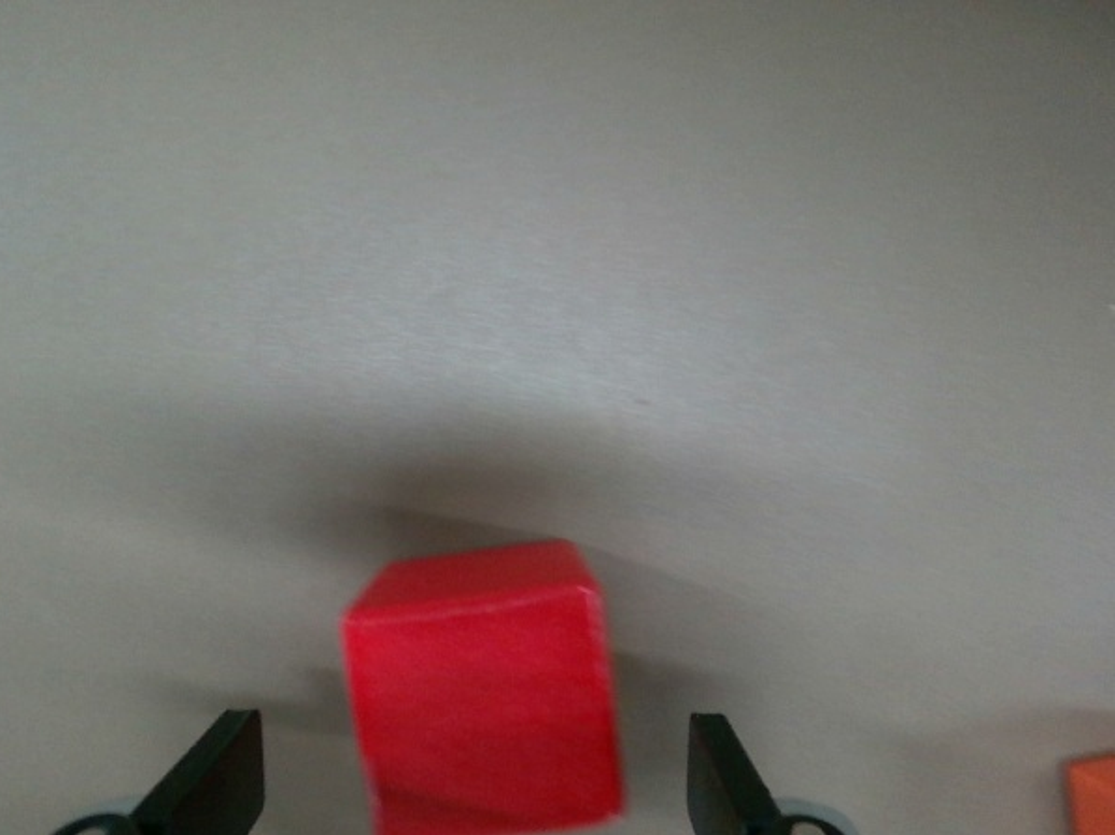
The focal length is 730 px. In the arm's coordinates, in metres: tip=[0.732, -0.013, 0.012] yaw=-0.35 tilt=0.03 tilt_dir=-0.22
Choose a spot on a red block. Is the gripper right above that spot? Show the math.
Red block: pixel (477, 658)
Where the gripper would land: (477, 730)
Offset right in the picture: about 0.002 m
Offset up in the picture: about 0.025 m
Picture right, in the arm's axes = (cos(yaw), sin(yaw)) = (cos(-0.35), sin(-0.35)) = (0.939, -0.343)
Picture up, in the arm's axes = (-sin(yaw), cos(yaw)) = (0.343, 0.939)
Move = offset right * picture right + offset up * picture up = 0.002 * (0.939, -0.343) + 0.025 * (0.343, 0.939) = (0.010, 0.023) m
Goal = tip + move = (0.732, -0.013) + (0.010, 0.023) = (0.742, 0.010) m
Distance to move = sqrt(0.010^2 + 0.023^2) = 0.025 m
Lined up (within 0.02 m)? 0.025 >= 0.02, so no
